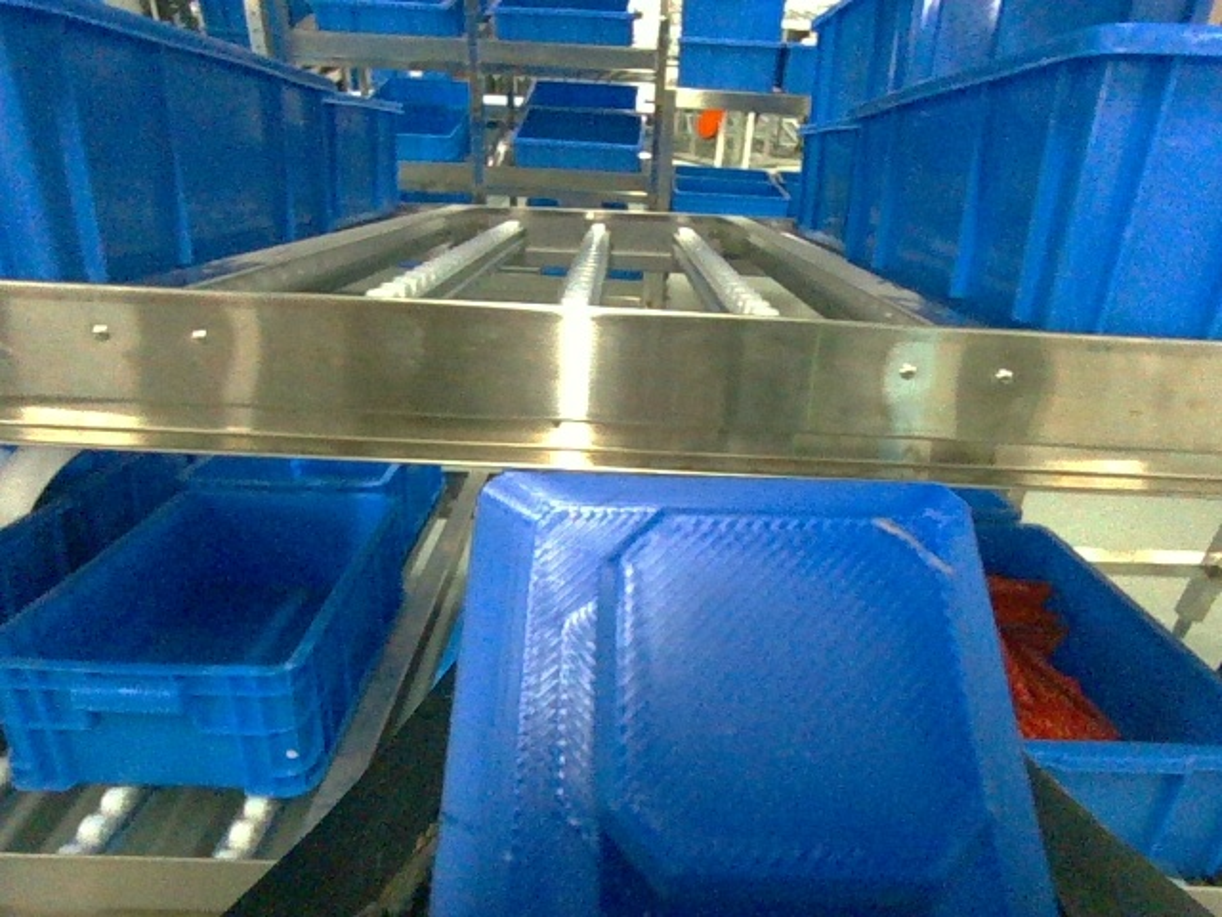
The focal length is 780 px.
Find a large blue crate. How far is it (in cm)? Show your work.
Location: (680, 774)
Endpoints: (457, 695), (1009, 695)
Size in pixels = 1009 − 457 = 552 px
Real size ≈ 4.5 cm
Distance from the camera = focal length × real size / size in pixels = 780 × 4.5 / 552 = 6.4 cm
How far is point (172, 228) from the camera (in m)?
0.546
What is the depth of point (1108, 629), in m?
0.967
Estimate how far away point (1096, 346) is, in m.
0.439
